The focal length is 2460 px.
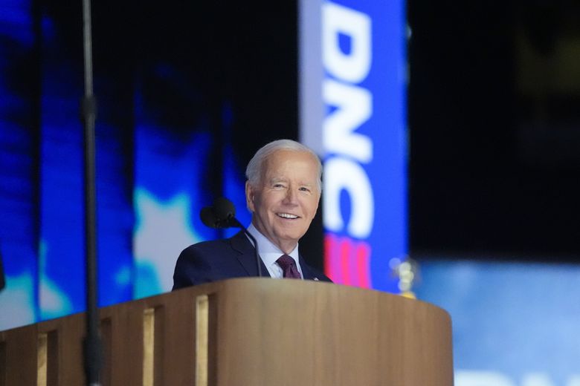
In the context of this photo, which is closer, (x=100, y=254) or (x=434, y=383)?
(x=434, y=383)

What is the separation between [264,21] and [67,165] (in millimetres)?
2268

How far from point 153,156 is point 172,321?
5406mm

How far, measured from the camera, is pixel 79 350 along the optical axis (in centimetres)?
541

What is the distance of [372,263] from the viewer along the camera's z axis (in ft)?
41.4

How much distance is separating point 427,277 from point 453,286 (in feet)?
0.57

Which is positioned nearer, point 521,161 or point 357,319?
point 357,319

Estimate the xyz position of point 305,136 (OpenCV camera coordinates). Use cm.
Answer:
(8, -27, 1194)

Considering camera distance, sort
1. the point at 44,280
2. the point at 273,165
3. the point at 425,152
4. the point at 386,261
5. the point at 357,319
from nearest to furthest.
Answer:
the point at 357,319, the point at 273,165, the point at 44,280, the point at 386,261, the point at 425,152

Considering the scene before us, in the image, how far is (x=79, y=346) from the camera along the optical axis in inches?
213

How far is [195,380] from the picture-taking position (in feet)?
16.5

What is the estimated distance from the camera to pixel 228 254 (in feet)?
21.6

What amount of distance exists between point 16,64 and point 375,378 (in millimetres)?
4583

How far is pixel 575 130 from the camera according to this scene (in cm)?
1597

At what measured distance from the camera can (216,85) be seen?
1123 cm

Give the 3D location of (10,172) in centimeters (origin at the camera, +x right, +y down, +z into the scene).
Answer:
(-108, -8, 952)

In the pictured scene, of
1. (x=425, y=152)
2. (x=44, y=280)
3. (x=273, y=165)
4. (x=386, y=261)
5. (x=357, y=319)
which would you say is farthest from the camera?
(x=425, y=152)

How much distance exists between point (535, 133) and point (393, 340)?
10562 millimetres

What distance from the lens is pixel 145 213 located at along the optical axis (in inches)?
411

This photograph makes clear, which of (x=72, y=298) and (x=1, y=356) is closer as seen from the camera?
(x=1, y=356)

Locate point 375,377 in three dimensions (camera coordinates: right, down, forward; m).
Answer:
(0.19, 0.41, 5.40)

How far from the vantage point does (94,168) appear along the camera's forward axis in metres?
4.73

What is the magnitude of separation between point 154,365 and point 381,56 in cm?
790
